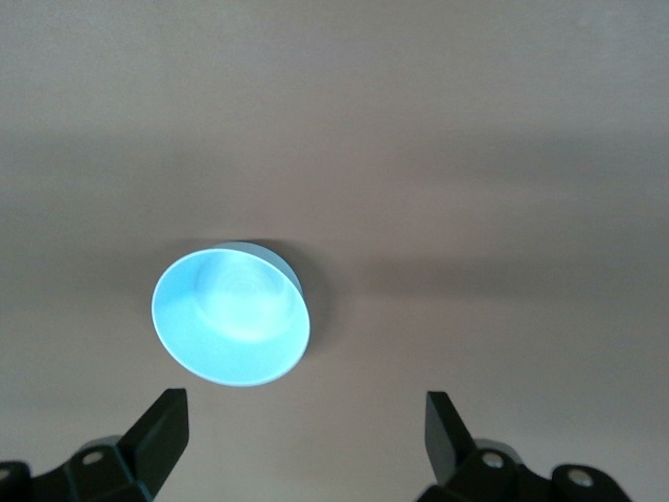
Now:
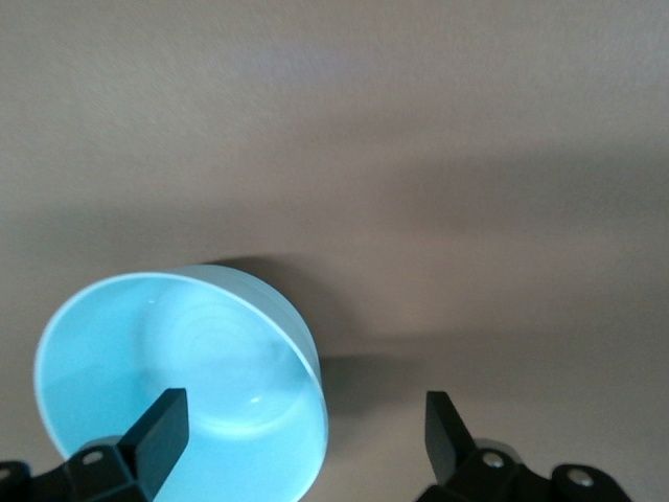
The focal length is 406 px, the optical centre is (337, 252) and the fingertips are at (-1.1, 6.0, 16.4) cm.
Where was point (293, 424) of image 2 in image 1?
[286, 333]
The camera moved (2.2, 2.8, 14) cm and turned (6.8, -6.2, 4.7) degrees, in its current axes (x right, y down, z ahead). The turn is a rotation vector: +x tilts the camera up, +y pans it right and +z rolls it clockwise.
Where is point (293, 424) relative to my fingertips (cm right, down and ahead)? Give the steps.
Same point in image 1: (286, 333)
Lens distortion: small
With the camera's turn undone = (286, 333) rotated by (-6.8, 6.2, -4.7) degrees = (338, 386)
Disparity in x = 338 − 293 = 45 px
Pixels from centre = 338 − 337 = 1 px
Depth = (focal length × move right − pixels from centre × move ahead) ÷ disparity = (406 × 2.2 − 1 × 14) ÷ 45 = (893.2 − 14) ÷ 45 = 879.2 ÷ 45 = 19.5 cm
Right of the camera = (x − centre x) × depth ÷ focal length = (293 − 337) × 19.5 ÷ 406 = -2.1 cm
Down from the camera = (y − centre y) × depth ÷ focal length = (424 − 252) × 19.5 ÷ 406 = 8.3 cm
From the fingertips = (right, down, depth) − fingertips = (-2.1, 8.3, 19.5) − (-1.1, 6.0, 16.4) = (-1.0, 2.3, 3.1) cm
Would closing now pinch that exact spot? no
